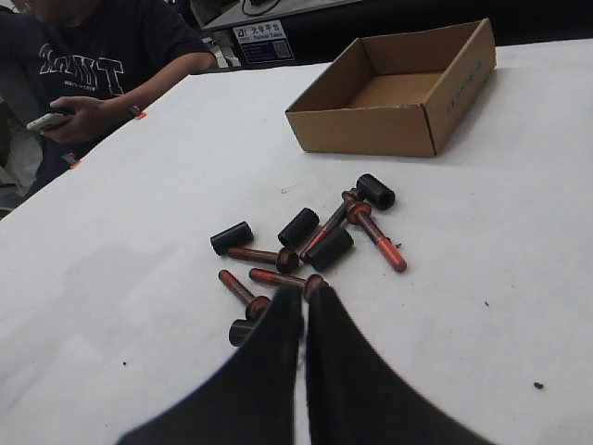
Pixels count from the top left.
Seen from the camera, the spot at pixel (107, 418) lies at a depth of 12.5 inches.
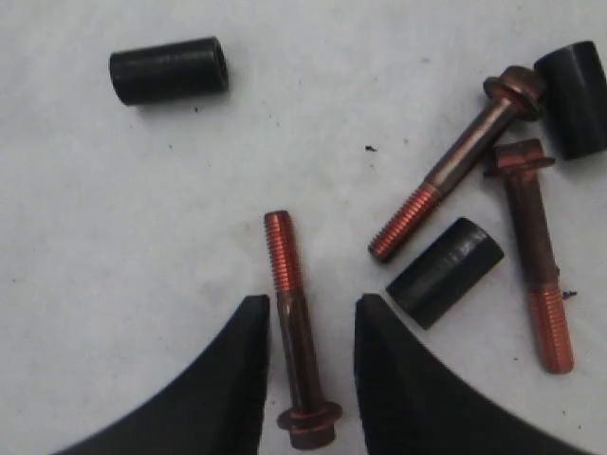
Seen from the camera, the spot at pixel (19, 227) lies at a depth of 6.4 inches.
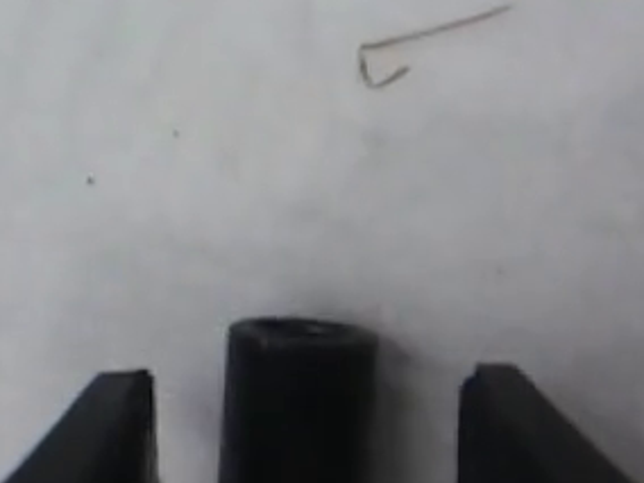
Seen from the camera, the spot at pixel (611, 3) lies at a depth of 5.4 inches.
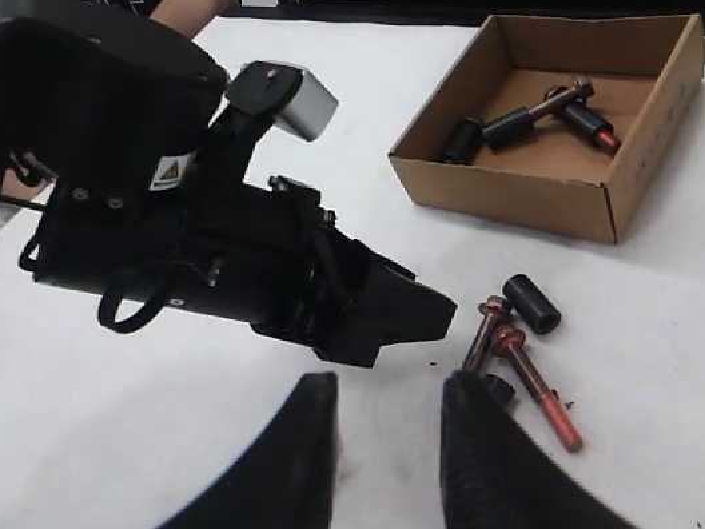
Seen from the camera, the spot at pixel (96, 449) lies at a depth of 17.8 inches.
